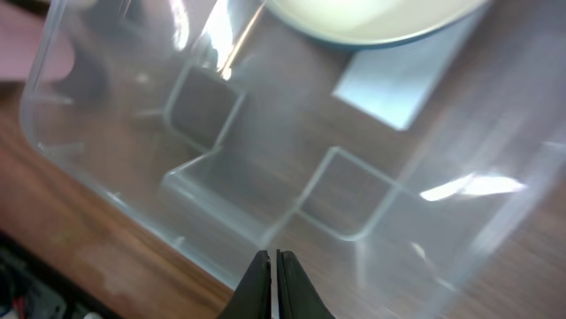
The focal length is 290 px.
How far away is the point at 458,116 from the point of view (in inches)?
9.78

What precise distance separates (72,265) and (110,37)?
288mm

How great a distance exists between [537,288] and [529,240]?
0.045 metres

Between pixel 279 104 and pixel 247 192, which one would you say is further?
pixel 247 192

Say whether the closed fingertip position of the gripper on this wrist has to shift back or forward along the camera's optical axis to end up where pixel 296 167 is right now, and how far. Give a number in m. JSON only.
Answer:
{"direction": "forward", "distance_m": 0.190}

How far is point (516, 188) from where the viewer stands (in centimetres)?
24.6

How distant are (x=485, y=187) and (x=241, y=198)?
0.751 feet

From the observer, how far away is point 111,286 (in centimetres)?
35.8

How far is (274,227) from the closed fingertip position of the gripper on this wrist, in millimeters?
208

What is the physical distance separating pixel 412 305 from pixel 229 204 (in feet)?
0.685

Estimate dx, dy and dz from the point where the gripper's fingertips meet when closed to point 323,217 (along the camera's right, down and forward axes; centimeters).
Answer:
(4.3, 2.4, 19.2)

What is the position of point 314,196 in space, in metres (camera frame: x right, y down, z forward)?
(0.034, 0.037, 0.285)

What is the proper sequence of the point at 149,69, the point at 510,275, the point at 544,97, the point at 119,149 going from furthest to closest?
the point at 119,149 > the point at 149,69 > the point at 510,275 > the point at 544,97

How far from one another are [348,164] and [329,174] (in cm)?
2.1

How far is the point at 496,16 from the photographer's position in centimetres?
23.1

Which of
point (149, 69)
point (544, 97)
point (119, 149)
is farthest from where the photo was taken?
point (119, 149)

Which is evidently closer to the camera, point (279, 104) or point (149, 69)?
point (279, 104)

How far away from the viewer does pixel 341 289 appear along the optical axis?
0.959 feet

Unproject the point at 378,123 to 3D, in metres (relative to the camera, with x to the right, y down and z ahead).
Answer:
(0.090, -0.032, 0.262)

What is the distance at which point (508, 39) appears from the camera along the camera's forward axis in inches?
9.18

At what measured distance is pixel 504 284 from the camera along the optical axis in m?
0.259

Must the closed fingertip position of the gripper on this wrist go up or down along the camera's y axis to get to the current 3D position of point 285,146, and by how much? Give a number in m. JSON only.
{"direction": "up", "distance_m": 0.047}

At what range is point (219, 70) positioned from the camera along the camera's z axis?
0.950 ft

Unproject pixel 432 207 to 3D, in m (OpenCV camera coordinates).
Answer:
(0.141, 0.045, 0.263)

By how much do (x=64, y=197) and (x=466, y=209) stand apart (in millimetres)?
450

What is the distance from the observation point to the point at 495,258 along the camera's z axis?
0.257m

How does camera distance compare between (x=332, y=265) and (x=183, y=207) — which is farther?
(x=183, y=207)
